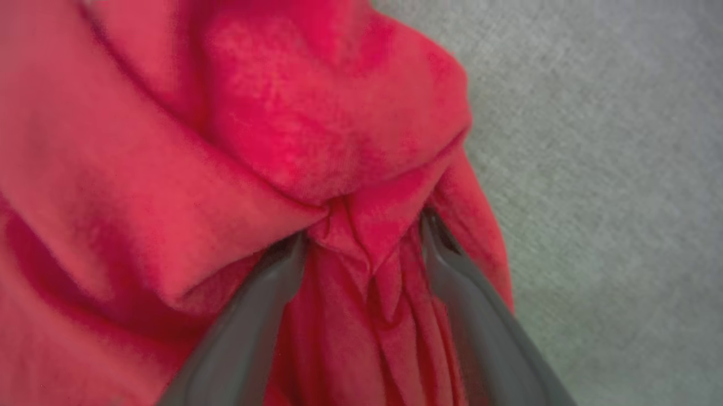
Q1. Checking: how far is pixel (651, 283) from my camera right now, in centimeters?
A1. That's 10.0 cm.

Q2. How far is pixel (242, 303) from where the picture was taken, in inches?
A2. 2.6 in.

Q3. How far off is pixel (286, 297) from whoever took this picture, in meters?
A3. It's about 0.078 m away.

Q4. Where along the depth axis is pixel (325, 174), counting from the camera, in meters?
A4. 0.077 m or so.

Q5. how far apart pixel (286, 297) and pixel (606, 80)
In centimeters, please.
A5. Close to 12.3 cm.

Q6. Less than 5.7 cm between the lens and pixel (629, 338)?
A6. no

